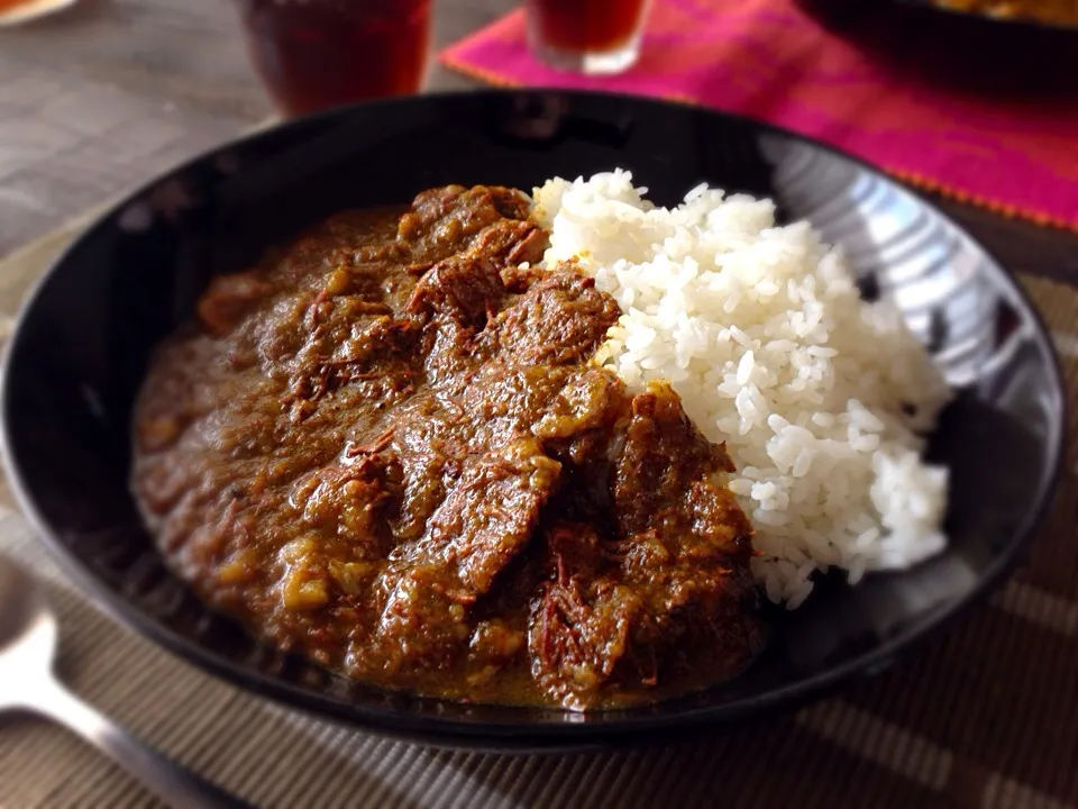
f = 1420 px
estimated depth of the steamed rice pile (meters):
0.31
